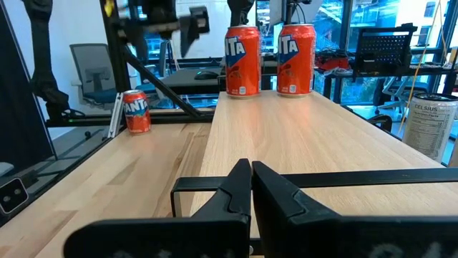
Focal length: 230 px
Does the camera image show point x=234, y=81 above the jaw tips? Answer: Yes.
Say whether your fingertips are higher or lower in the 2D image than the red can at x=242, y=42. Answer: Lower.
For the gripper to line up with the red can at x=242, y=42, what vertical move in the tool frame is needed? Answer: 2.2 in up.
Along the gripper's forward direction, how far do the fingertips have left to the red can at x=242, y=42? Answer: 12.8 in.
